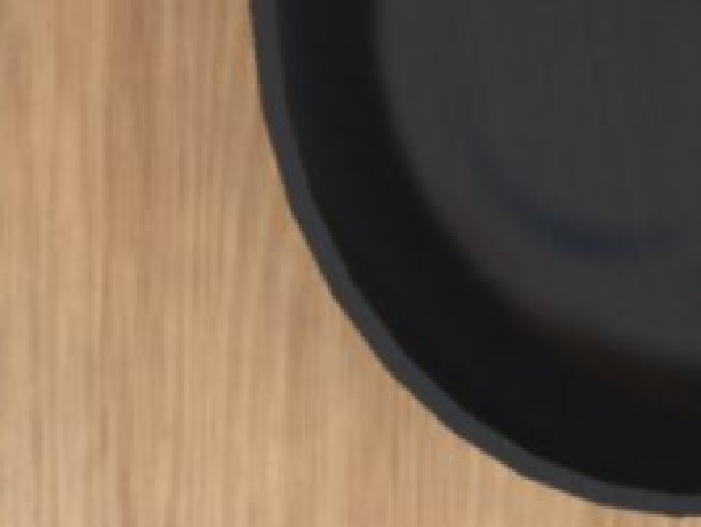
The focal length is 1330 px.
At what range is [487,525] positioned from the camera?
208 mm

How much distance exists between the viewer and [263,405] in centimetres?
19.4

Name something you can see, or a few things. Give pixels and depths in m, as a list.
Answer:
- bowl (694, 19): 0.206 m

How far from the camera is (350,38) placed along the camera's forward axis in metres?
0.180

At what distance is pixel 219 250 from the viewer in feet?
0.621

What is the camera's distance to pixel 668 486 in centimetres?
18.0

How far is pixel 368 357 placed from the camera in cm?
19.9

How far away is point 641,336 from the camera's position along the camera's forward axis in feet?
0.661
